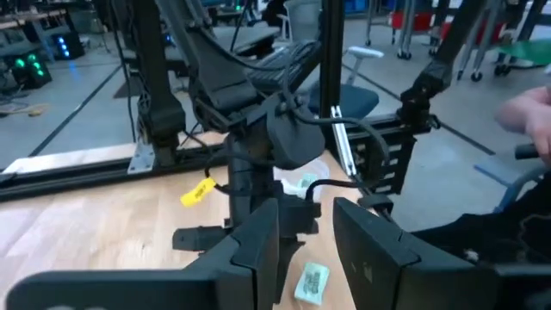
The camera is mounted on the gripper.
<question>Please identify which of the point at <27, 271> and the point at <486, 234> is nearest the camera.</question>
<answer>the point at <27, 271></answer>
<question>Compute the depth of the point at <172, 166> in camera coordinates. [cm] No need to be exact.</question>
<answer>about 60 cm</answer>
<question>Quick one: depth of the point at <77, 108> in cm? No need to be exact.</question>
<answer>about 329 cm</answer>
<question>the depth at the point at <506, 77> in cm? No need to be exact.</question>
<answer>about 347 cm</answer>
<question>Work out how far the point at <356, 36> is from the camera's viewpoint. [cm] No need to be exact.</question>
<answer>about 509 cm</answer>
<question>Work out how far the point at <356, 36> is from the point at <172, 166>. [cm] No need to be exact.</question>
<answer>about 530 cm</answer>
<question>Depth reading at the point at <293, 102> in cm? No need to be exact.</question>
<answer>about 28 cm</answer>
